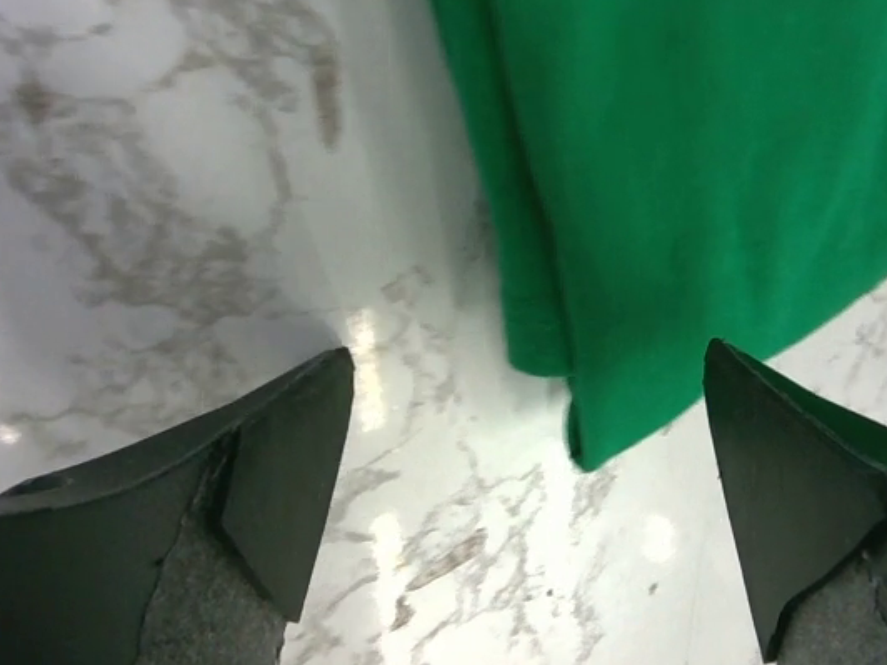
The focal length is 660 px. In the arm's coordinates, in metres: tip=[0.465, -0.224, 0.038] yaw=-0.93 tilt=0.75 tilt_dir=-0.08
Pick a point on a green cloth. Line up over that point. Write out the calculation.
Green cloth: at (742, 90)
Going straight down, the gripper lands at: (474, 325)
Gap right in the picture: about 0.068 m
Gap up in the picture: about 0.058 m
Picture right, in the arm's axes = (cos(yaw), sin(yaw)) = (cos(-0.93), sin(-0.93)) = (0.598, -0.802)
Picture up, in the arm's axes = (-sin(yaw), cos(yaw)) = (0.802, 0.598)
Move = gap right * picture right + gap up * picture up = 0.068 * (0.598, -0.802) + 0.058 * (0.802, 0.598) = (0.087, -0.020) m
Goal = tip + move = (0.465, -0.224) + (0.087, -0.020) = (0.552, -0.244) m
Length of the move = sqrt(0.087^2 + (-0.020)^2) = 0.089 m
Lined up already (within 0.02 m)? 0.089 >= 0.02, so no
